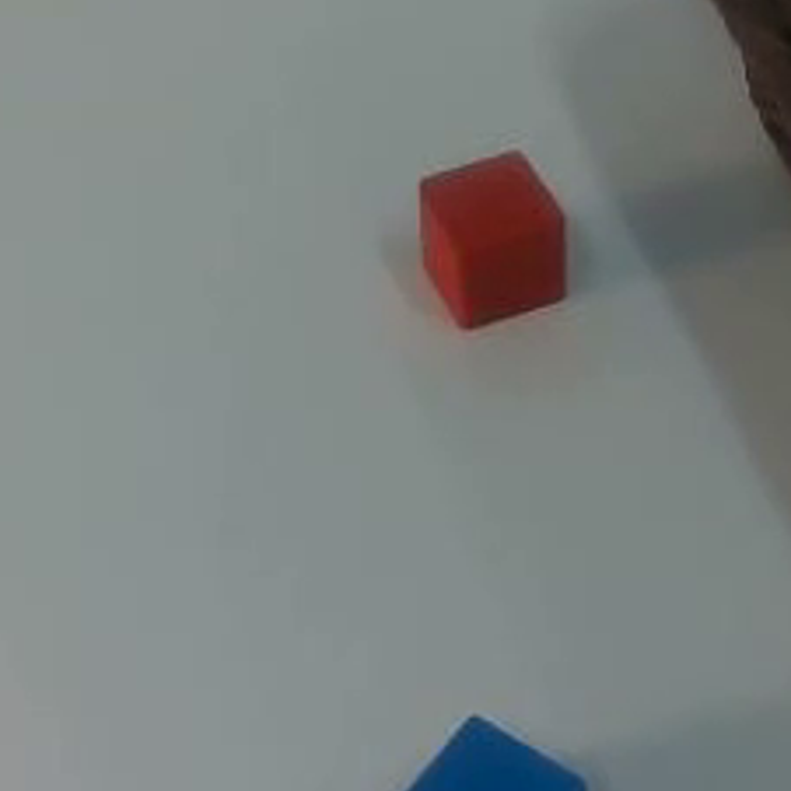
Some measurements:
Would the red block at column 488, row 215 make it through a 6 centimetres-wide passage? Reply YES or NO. YES
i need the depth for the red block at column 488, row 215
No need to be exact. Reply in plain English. Measured from the camera, the red block at column 488, row 215 is 52 centimetres away.
